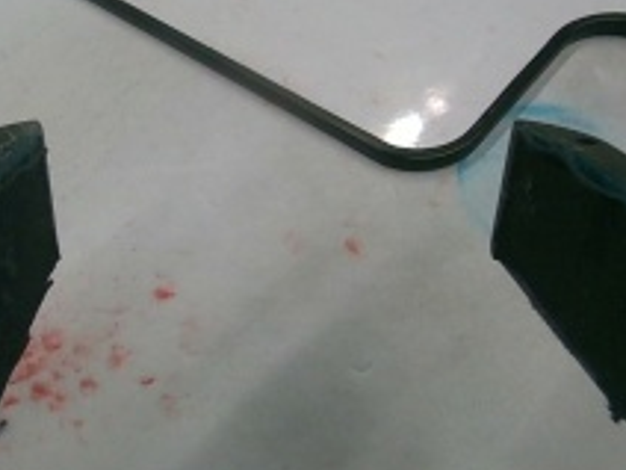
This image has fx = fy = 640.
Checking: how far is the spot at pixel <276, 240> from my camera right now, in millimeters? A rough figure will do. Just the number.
156
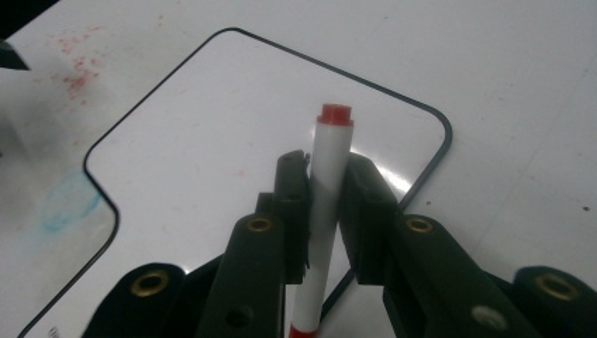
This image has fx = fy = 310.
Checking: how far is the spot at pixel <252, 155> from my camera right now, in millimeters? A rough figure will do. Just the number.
185
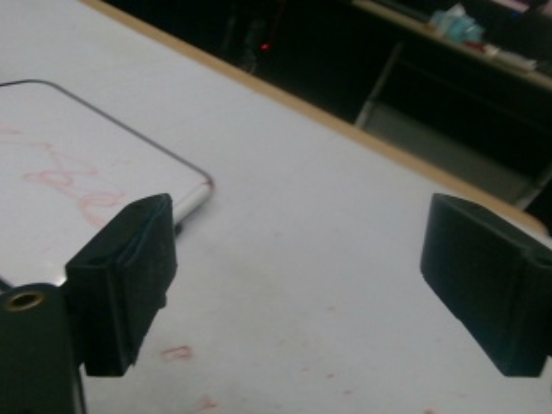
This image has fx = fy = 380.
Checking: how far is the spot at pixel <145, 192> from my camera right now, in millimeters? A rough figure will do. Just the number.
262
